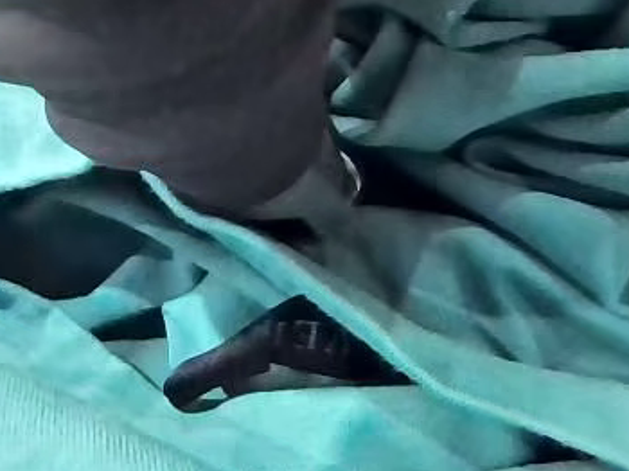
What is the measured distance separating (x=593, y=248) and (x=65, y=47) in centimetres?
8.0

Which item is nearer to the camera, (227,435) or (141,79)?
(141,79)

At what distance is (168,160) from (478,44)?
0.056 meters

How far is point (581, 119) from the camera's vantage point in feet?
0.290

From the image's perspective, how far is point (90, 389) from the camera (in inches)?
3.83

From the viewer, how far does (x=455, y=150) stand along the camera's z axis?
9.8cm

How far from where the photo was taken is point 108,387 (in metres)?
0.097

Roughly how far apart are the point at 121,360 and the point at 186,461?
2.3cm

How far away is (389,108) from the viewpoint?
96mm

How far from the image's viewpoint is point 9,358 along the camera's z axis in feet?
0.319

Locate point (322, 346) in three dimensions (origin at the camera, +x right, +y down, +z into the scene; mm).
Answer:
(1, 19, 95)

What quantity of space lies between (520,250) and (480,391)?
0.083 feet

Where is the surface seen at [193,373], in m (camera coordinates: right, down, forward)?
(-0.021, 0.024, 0.097)

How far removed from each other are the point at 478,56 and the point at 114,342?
0.278 ft

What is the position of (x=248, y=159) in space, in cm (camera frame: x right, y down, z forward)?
(-0.9, -1.0, 7.3)

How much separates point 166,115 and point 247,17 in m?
0.017

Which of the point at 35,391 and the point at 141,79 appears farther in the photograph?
the point at 35,391

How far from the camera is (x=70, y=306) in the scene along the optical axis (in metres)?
0.107

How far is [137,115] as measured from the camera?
0.209 feet

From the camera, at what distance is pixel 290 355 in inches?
3.77

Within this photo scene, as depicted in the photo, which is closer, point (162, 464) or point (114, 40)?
point (114, 40)
